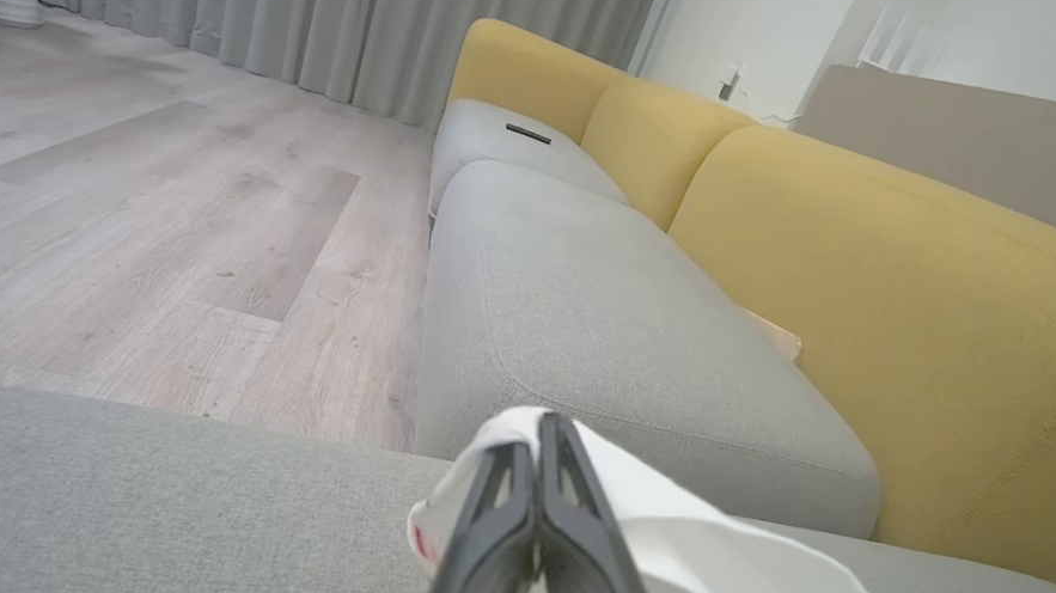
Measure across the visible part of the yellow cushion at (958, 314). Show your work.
Real span ≈ 45.3 cm
Edges: (884, 502), (1001, 208)
Apparent span = √((1001 - 884)² + (502 - 208)²) = 316 px
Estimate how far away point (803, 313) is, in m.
1.028
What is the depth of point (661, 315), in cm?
83.3
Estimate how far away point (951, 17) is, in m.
1.578
